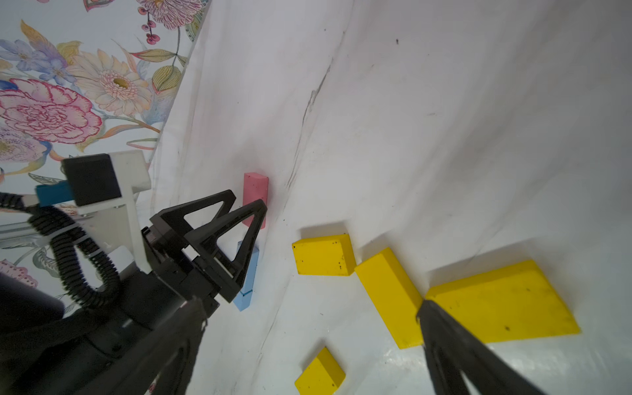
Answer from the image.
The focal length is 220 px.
With respect to the picture, does the pink block near (255, 181) head down or up to reach the small yellow block near (323, 255)? Answer in JSON. -> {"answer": "down"}
Is the small yellow block near (323, 255) right or left of the gripper's fingertips from this viewpoint? Answer in JSON. -> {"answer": "right"}
Sideways direction to move the gripper toward the pink block near (255, 181)? Answer in JSON. -> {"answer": "left"}
